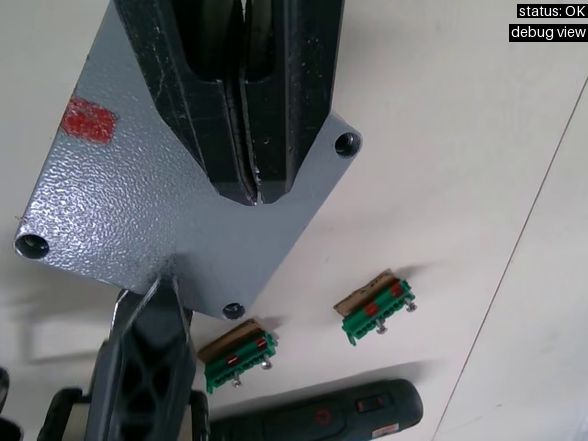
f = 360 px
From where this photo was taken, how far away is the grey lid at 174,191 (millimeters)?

104 millimetres.

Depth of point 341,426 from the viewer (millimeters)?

251 millimetres.

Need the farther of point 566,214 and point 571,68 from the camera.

Point 566,214.

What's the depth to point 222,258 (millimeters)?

118 millimetres.

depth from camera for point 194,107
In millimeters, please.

62 millimetres.

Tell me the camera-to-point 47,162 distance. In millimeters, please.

94 millimetres.

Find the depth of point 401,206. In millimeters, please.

200 millimetres.

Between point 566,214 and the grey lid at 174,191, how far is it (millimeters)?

248 millimetres.

